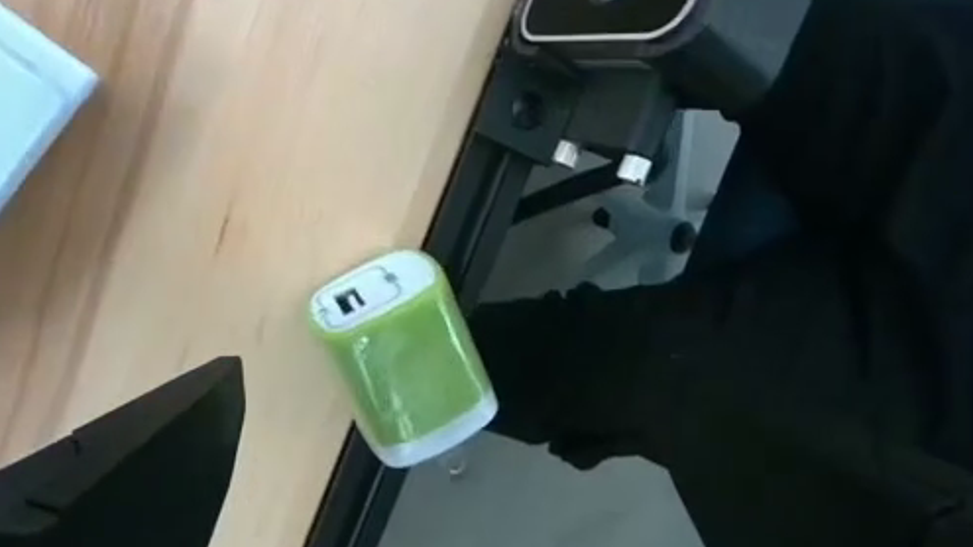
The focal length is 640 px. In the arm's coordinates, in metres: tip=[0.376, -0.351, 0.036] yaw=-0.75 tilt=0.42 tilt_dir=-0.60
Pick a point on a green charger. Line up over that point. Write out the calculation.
Green charger: at (401, 355)
Where the gripper would land: (415, 348)
Offset right in the image ~ -0.003 m
Offset up in the image ~ -0.001 m
Image right, in the arm's axes = (cos(yaw), sin(yaw)) = (cos(-0.75), sin(-0.75)) = (0.732, -0.682)
Image up, in the arm's axes = (-sin(yaw), cos(yaw)) = (0.682, 0.732)
Move = offset right * image right + offset up * image up = -0.003 * (0.732, -0.682) + (-0.001) * (0.682, 0.732) = (-0.003, 0.001) m
Goal = tip + move = (0.376, -0.351) + (-0.003, 0.001) = (0.373, -0.350) m
Distance to move = sqrt((-0.003)**2 + 0.001**2) = 0.003 m
Lined up before the move (within 0.02 m)? 0.003 < 0.02, so yes
